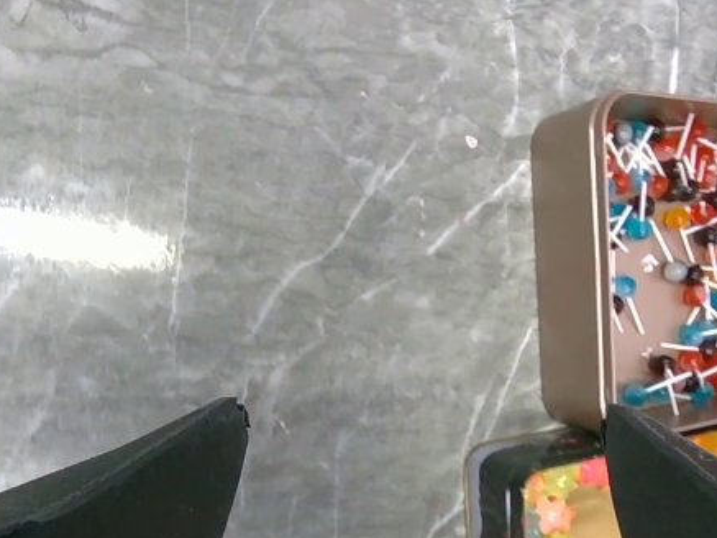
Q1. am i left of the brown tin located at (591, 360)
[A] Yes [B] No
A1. A

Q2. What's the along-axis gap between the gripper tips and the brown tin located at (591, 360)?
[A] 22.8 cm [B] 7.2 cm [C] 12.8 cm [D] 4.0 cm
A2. C

